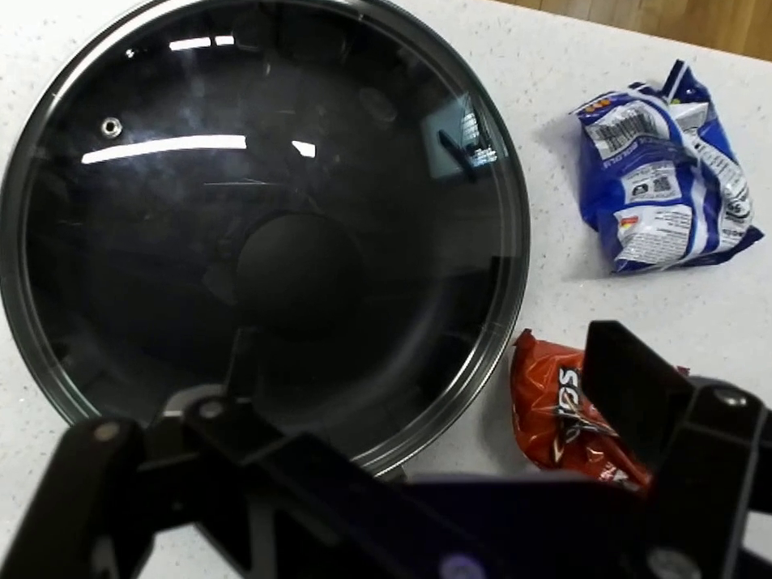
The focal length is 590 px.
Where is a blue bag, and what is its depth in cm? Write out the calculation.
Position in the image: (671, 177)
Endpoints: (618, 90), (693, 265)
Size in the image = √((693 - 618)² + (265 - 90)²) = 190 px
Real size ≈ 12.2 cm
Distance from the camera = focal length · real size / size in the image = 590 · 12.2 / 190 = 37.9 cm
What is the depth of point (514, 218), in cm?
34.1
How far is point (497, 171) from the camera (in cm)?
33.9
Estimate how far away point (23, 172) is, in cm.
28.2
